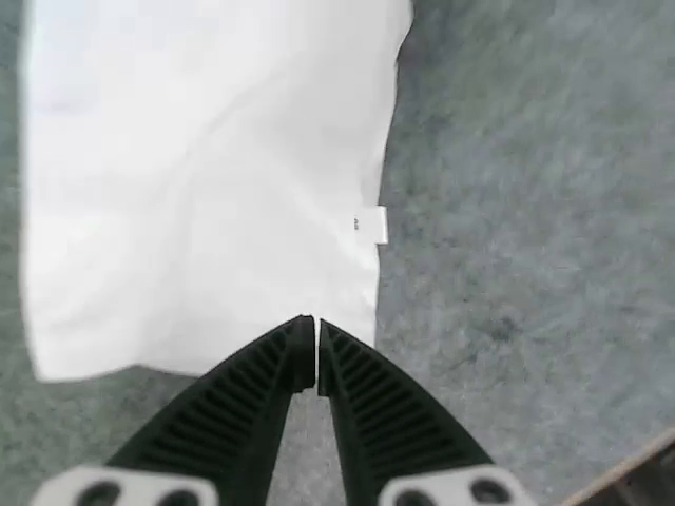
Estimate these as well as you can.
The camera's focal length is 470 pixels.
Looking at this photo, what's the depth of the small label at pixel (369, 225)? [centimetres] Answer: about 21.7 cm
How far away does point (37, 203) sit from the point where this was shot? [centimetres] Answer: about 20.3 cm
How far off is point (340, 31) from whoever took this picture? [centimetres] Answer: about 19.8 cm
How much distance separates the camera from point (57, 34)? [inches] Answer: about 7.6 in
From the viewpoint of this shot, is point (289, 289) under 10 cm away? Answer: no
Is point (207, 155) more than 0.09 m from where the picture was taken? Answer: yes
